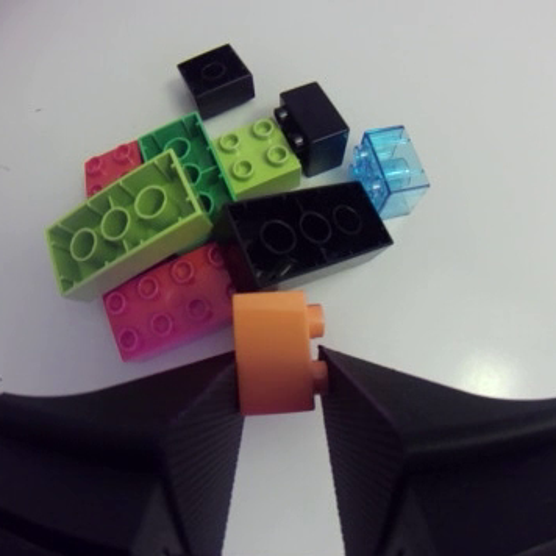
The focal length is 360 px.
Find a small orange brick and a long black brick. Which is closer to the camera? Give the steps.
Small orange brick: pixel (277, 352), depth ≈ 10.2 cm
Long black brick: pixel (303, 235), depth ≈ 12.6 cm
Depths: 10.2 < 12.6
Closer: small orange brick
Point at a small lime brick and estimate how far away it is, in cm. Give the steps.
Pixel: (256, 153)
Endpoints: (222, 174), (288, 148)
Span in pixels = √((288 - 222)² + (174 - 148)²) = 71 px
Real span ≈ 3.1 cm
Distance = focal length · real span / span in pixels = 360 · 3.1 / 71 = 15.7 cm
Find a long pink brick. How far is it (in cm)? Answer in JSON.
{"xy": [171, 300], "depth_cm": 13.5}
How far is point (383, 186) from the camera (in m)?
0.14
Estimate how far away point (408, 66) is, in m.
0.19
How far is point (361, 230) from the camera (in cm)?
13.7
